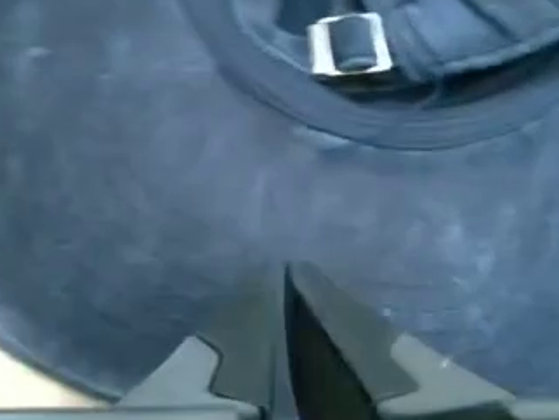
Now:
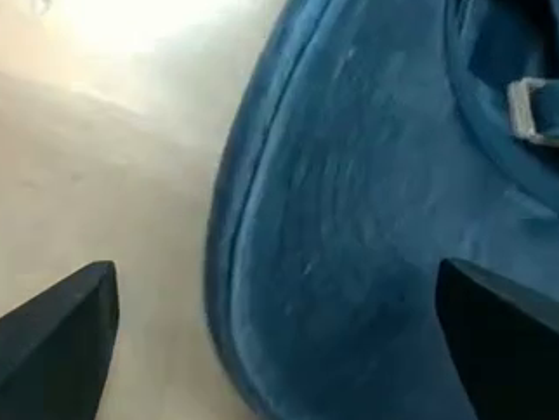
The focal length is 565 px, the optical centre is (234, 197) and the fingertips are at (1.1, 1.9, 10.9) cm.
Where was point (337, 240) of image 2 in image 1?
[100, 216]
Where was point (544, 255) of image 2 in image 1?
[341, 184]
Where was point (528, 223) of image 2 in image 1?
[323, 154]
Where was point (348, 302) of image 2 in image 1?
[134, 265]
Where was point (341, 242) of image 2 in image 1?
[105, 217]
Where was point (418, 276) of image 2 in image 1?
[210, 230]
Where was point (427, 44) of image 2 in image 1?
[163, 17]
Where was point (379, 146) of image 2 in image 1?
[126, 124]
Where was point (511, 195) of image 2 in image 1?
[301, 133]
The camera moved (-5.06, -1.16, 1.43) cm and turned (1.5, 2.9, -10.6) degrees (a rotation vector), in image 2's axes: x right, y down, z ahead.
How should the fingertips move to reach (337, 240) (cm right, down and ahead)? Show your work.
In image 1: (100, 216)
Lens distortion: small
With the camera's turn undone = (100, 216) rotated by (-1.5, -2.9, 10.6) degrees = (67, 203)
Shift in x = 67 - 337 = -270 px
Pixels from centre = 67 - 234 = -167 px
Depth = (focal length · move right - pixels from centre · move ahead) / shift = (565 · (-5.06) - (-167) · 1.43) / (-270) = (-2858.9 - (-238.81)) / (-270) = -2620.09 / (-270) = 9.7 cm
Right of the camera = (x - centre x) · depth / focal length = (337 - 234) · 9.7 / 565 = 1.8 cm
Down from the camera = (y - centre y) · depth / focal length = (240 - 197) · 9.7 / 565 = 0.7 cm
From the fingertips = (right, down, depth) - fingertips = (1.8, 0.7, 9.7) - (1.1, 1.9, 10.9) = (0.7, -1.2, -1.2) cm
Would closing now pinch that exact spot? maybe
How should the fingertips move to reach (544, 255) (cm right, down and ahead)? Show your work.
In image 1: (341, 184)
Lens distortion: small
With the camera's turn undone = (341, 184) rotated by (-1.5, -2.9, 10.6) degrees = (311, 216)
Shift in x = 311 - 544 = -233 px
Pixels from centre = 311 - 234 = 77 px
Depth = (focal length · move right - pixels from centre · move ahead) / shift = (565 · (-5.06) - 77 · 1.43) / (-233) = (-2858.9 - 110.11) / (-233) = -2969.01 / (-233) = 12.7 cm
Right of the camera = (x - centre x) · depth / focal length = (544 - 234) · 12.7 / 565 = 7.0 cm
Down from the camera = (y - centre y) · depth / focal length = (255 - 197) · 12.7 / 565 = 1.3 cm
From the fingertips = (right, down, depth) - fingertips = (7.0, 1.3, 12.7) - (1.1, 1.9, 10.9) = (5.9, -0.6, 1.8) cm
Would closing now pinch that exact spot? no
